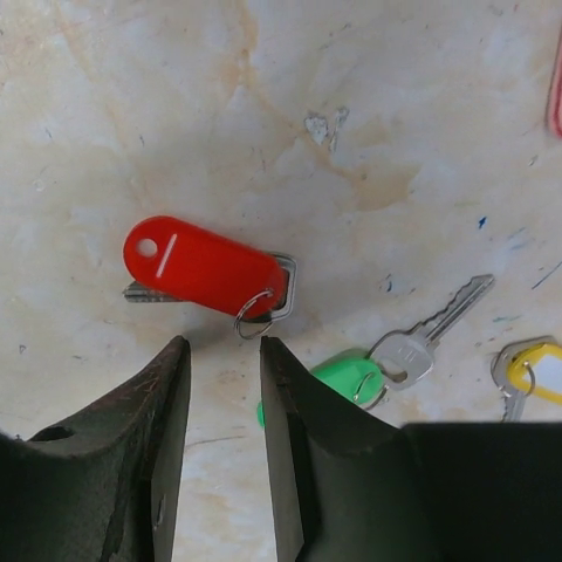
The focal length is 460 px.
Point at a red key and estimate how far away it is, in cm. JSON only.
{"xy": [177, 258], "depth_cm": 13.1}
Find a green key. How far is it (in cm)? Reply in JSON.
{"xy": [354, 377], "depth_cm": 16.4}
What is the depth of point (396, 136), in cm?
12.5
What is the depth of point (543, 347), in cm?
17.1
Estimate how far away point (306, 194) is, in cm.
13.0
